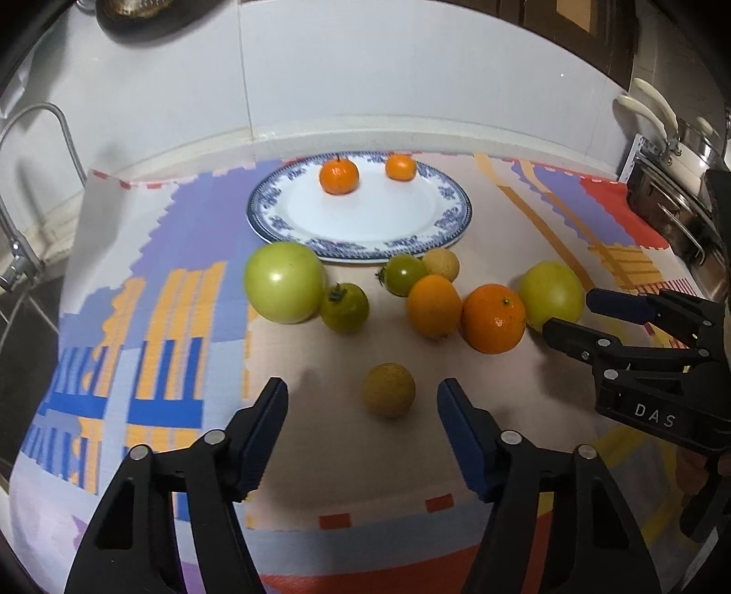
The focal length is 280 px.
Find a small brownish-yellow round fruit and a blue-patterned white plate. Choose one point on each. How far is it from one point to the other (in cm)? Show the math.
Small brownish-yellow round fruit: at (389, 386), depth ≈ 12.8 cm
Blue-patterned white plate: at (389, 217), depth ≈ 24.8 cm
Offset in the image plane ≈ 12.2 cm
Depth offset = 24.8 - 12.8 = 12.0 cm
Distance = sqrt(offset in the image plane^2 + depth offset^2) = sqrt(12.2^2 + 12.0^2) = 17.1 cm
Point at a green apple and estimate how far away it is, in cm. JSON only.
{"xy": [552, 291], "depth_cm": 14.5}
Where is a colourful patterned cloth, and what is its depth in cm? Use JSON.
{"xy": [361, 504], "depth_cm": 11.1}
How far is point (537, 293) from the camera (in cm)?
15.1
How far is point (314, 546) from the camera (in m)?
0.096
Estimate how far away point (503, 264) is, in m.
0.216
